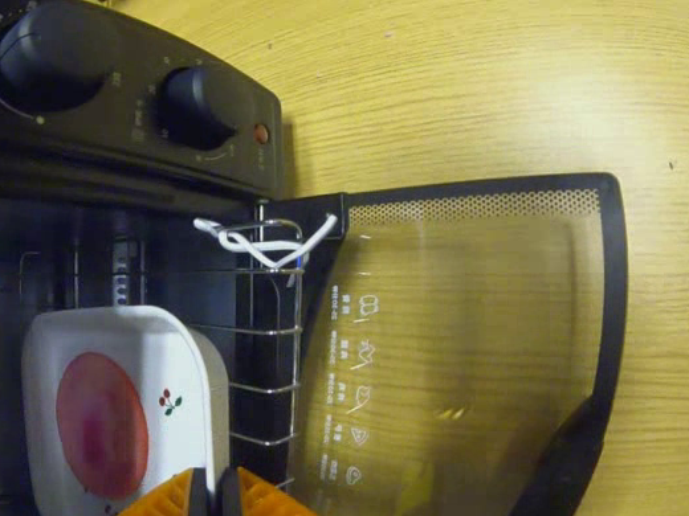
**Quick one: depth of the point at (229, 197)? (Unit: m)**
0.178 m

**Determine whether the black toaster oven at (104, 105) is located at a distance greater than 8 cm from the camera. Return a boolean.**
true

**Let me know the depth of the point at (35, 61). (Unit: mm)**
83 mm

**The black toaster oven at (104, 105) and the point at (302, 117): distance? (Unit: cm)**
13.6 cm

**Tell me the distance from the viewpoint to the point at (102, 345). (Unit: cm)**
17.5 cm

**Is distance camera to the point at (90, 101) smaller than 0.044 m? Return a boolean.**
false

